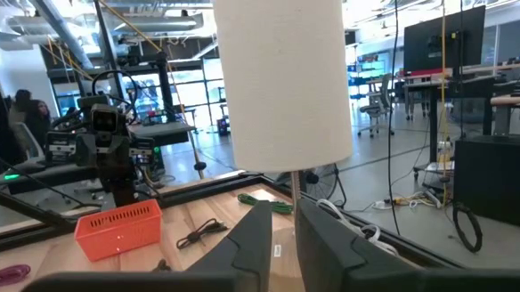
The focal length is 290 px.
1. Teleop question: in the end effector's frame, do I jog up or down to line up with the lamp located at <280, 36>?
Up.
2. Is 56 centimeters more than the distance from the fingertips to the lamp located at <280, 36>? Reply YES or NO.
YES.
